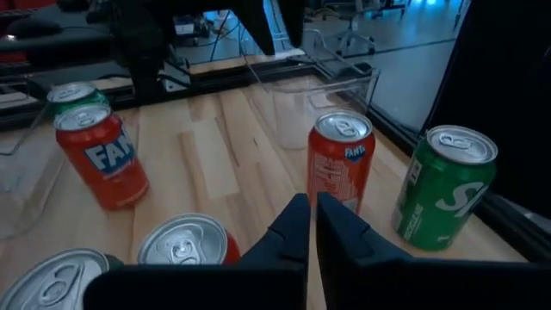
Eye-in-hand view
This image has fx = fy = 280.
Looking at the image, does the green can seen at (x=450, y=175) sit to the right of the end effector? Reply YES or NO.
YES
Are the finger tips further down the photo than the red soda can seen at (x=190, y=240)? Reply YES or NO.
NO
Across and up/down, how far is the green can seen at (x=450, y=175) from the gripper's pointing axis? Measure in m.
Right by 0.131 meters and down by 0.038 meters
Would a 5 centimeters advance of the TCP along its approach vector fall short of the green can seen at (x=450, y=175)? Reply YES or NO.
YES
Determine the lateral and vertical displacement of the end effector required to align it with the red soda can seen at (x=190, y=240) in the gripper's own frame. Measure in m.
Left by 0.064 meters and down by 0.054 meters
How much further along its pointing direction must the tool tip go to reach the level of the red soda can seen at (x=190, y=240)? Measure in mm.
48 millimeters
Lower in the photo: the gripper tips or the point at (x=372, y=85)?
The gripper tips
